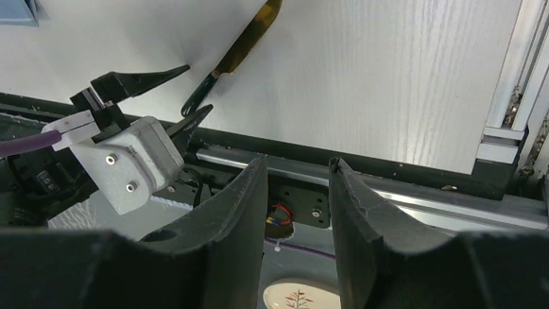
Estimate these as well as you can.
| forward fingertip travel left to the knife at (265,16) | 17.7 cm |
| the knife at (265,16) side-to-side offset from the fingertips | 2.7 cm to the left |
